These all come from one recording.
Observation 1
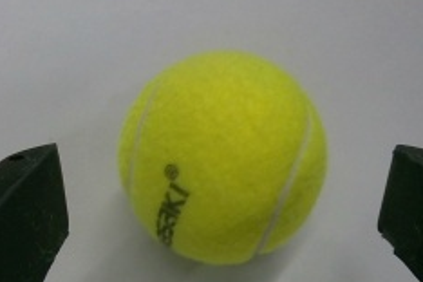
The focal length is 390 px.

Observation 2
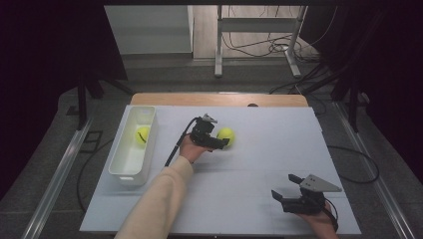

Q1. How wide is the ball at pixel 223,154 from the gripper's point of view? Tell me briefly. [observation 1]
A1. I'd put it at 6.0 cm.

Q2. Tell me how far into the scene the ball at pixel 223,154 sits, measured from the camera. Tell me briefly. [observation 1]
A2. Close to 9.9 cm.

